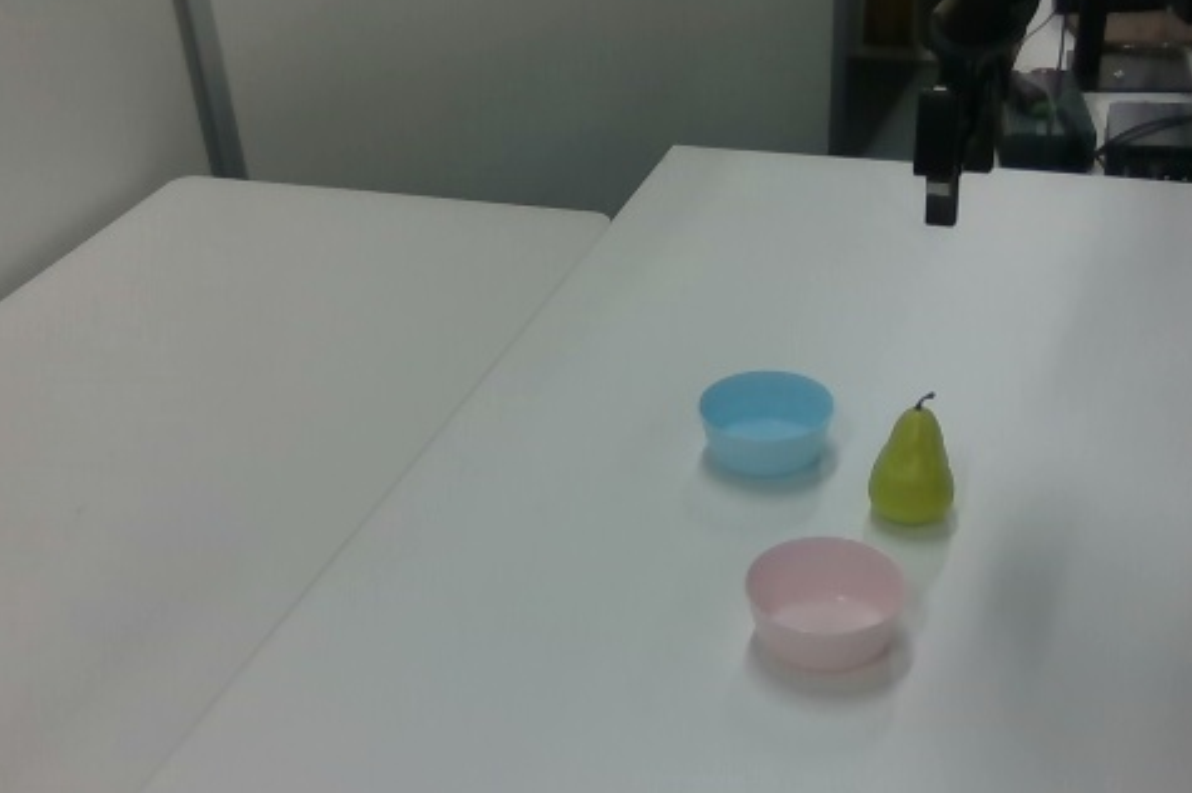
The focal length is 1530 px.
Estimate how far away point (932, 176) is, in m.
1.029
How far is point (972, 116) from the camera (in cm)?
103.6
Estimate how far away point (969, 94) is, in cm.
102.7
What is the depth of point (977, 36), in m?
1.000
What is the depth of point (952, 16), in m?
0.997
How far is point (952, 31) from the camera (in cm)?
100.2
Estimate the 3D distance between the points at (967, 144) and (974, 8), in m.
0.089
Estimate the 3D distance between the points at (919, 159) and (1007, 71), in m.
0.138
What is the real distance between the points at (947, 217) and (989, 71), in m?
0.103
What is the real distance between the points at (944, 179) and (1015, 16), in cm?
11.1
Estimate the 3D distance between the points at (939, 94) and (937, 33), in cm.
4.2
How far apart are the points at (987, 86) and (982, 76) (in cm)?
1.7
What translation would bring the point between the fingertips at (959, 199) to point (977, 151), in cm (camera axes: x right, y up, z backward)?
1.8, 4.0, -1.9
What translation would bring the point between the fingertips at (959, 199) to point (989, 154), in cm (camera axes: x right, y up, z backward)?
2.6, 3.7, -1.6
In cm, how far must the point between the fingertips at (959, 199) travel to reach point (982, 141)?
5.1
